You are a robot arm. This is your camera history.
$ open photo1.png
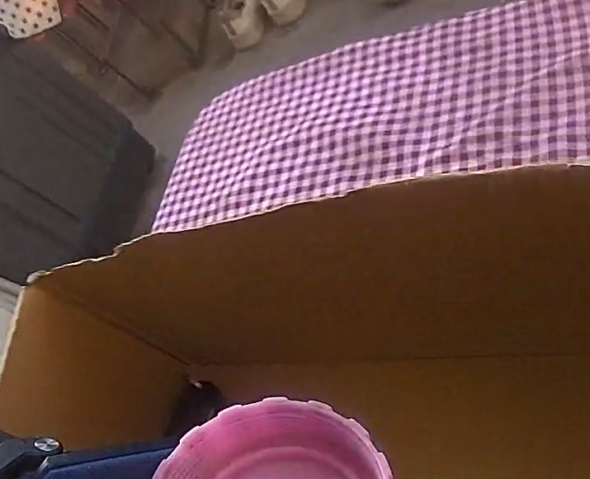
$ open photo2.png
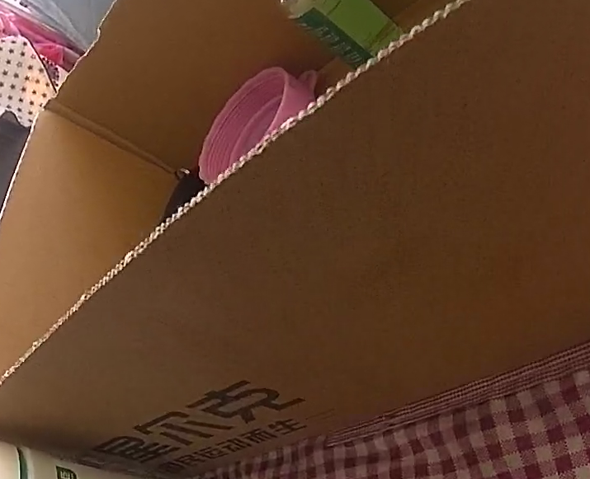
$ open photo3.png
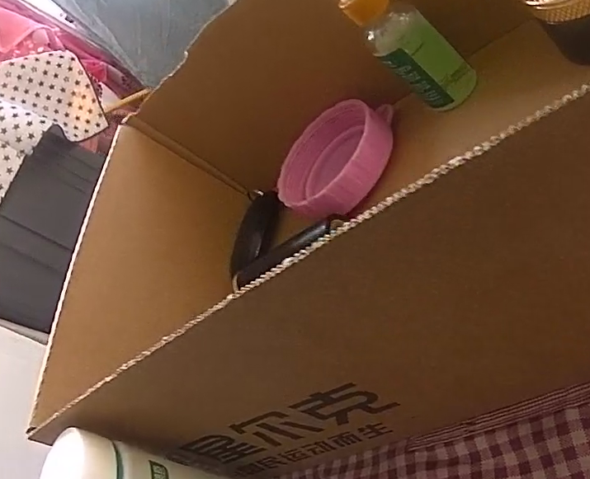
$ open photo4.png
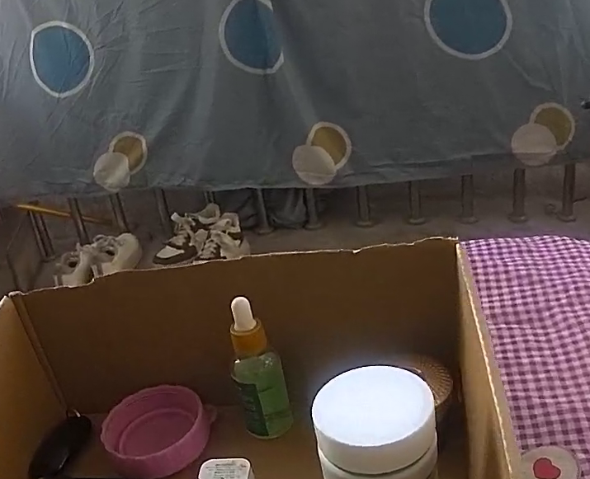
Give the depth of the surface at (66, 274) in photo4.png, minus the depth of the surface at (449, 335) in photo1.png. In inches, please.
51.5 in
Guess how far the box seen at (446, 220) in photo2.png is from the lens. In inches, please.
4.3 in
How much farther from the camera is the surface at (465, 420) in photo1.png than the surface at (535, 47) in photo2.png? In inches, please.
5.8 in
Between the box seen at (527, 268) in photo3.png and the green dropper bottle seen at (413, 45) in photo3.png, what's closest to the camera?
the box
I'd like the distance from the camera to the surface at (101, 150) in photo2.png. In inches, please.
13.5 in
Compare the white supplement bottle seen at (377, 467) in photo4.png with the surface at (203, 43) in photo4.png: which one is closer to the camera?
the white supplement bottle seen at (377, 467) in photo4.png
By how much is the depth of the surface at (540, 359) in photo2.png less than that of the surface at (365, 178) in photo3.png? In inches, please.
5.7 in
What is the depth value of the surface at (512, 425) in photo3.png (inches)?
7.4 in
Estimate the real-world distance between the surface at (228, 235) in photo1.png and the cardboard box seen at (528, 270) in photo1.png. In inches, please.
3.7 in
